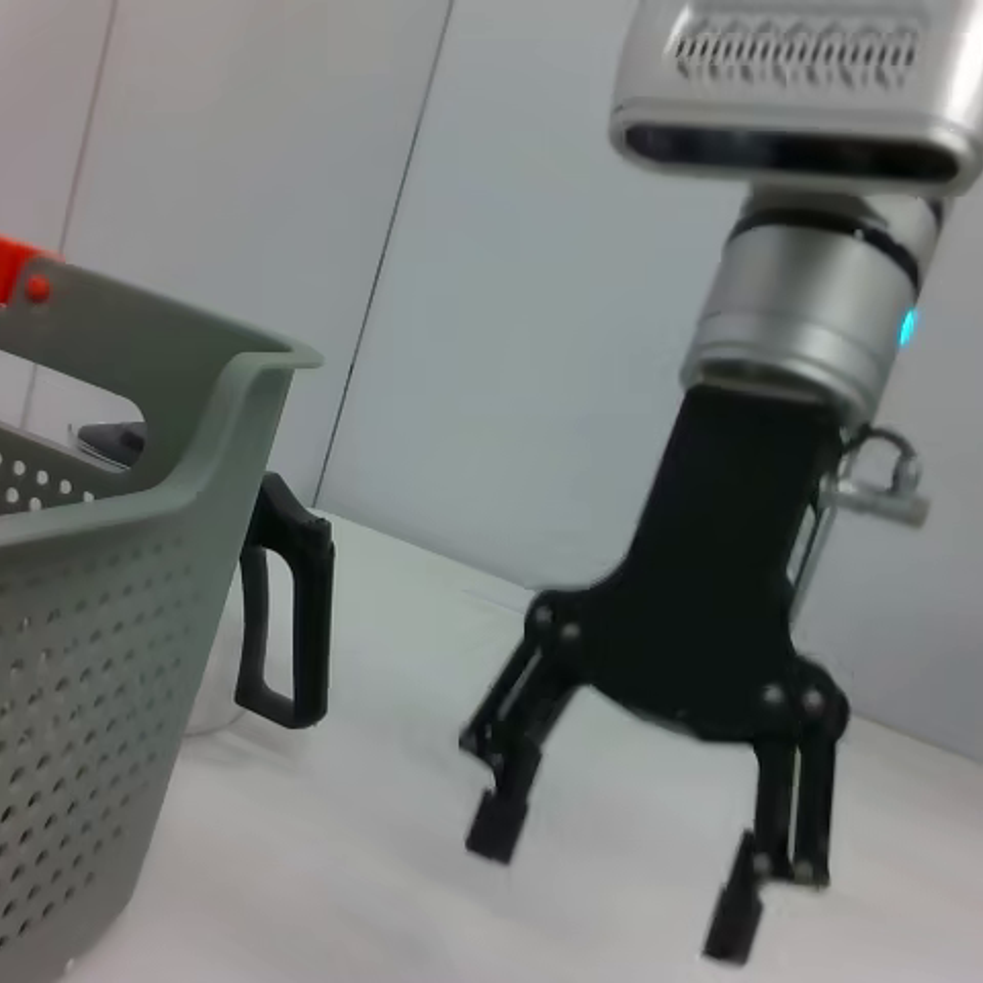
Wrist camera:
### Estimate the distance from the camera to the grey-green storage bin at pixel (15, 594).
I'd estimate 26.8 centimetres.

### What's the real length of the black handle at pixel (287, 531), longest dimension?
I make the black handle at pixel (287, 531) about 10.1 centimetres.

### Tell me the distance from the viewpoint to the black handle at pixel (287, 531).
Roughly 51.1 centimetres.

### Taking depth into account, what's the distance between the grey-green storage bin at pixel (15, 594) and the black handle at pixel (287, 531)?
24.4 centimetres or so.

